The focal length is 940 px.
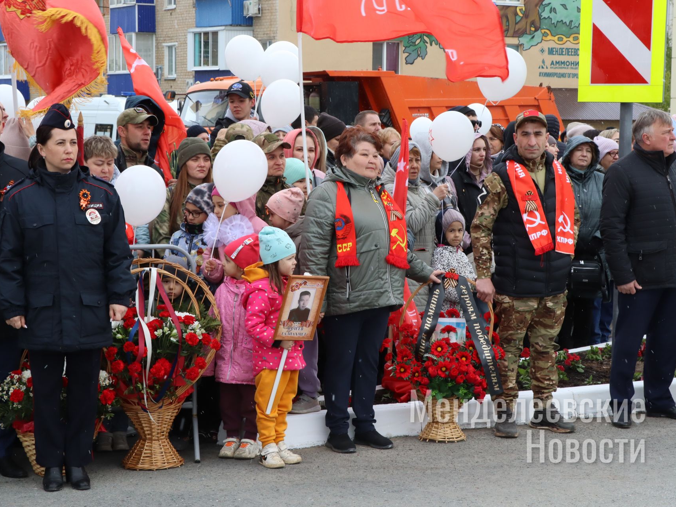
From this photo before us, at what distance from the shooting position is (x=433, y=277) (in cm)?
686

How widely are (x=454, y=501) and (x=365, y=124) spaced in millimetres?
5548

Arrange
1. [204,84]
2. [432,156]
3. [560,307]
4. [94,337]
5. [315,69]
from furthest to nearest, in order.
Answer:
[315,69], [204,84], [432,156], [560,307], [94,337]

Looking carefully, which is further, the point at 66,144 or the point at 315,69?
the point at 315,69

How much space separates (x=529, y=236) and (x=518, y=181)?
0.40m

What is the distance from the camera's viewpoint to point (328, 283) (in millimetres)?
6371

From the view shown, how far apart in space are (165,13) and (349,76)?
2122 cm

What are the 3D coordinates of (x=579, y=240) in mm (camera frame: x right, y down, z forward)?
(2346, -129, 9179)

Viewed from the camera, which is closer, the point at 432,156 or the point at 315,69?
the point at 432,156

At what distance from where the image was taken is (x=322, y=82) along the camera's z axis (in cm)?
1823

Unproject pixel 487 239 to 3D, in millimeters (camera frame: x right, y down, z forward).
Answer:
(1081, -99, 6807)

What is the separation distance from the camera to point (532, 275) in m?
6.73

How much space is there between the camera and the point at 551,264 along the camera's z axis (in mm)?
6755

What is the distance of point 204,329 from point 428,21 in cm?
284

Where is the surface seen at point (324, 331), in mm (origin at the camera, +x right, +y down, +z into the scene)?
(-91, 545, 6546)

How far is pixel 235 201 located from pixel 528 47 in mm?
32318

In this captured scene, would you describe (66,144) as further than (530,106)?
No

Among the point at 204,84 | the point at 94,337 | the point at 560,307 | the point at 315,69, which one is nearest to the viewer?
the point at 94,337

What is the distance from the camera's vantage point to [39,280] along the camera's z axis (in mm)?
5330

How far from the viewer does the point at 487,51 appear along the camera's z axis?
274 inches

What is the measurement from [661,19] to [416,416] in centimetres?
359

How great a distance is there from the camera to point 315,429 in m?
6.59

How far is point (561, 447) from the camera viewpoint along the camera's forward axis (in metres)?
6.55
